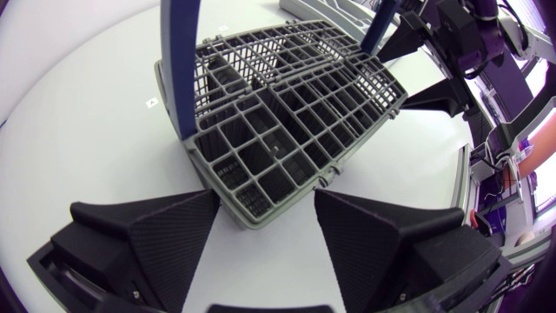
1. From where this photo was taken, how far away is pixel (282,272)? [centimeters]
18 cm.
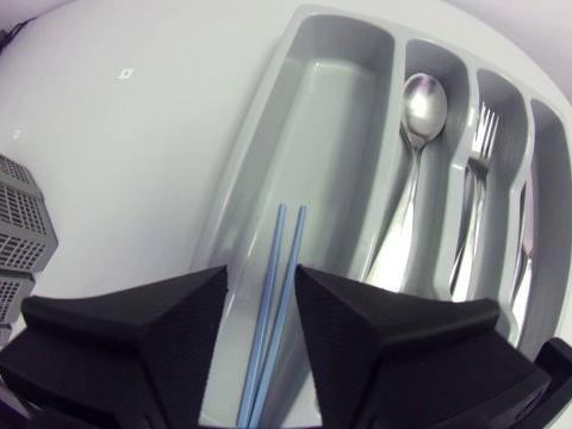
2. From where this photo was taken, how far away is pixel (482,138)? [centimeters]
19 cm.
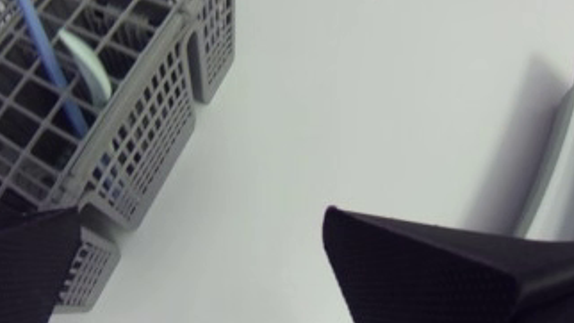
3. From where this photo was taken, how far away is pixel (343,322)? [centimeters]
24 cm.
